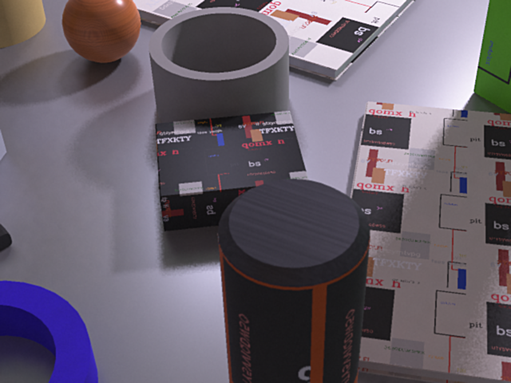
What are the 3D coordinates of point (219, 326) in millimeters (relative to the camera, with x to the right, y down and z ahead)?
(-19, 69, 423)

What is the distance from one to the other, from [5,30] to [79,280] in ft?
0.874

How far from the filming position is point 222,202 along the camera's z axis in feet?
1.534

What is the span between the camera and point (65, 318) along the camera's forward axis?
15.68 inches

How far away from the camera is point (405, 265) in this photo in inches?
17.30

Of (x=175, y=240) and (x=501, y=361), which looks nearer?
(x=501, y=361)

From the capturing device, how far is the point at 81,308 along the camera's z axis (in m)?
0.435

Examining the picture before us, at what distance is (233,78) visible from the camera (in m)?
0.510

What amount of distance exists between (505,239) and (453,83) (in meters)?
0.168

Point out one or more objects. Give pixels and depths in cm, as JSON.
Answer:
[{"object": "box", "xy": [221, 163], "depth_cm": 48.0}]

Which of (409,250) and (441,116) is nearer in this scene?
(409,250)

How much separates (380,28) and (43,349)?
0.364m

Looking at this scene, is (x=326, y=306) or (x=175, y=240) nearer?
(x=326, y=306)

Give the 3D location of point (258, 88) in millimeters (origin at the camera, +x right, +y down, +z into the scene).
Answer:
(2, -65, 522)

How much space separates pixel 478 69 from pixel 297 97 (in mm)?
125

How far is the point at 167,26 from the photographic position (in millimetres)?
560

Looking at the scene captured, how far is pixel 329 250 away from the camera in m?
0.274

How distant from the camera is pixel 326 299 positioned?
27.5cm
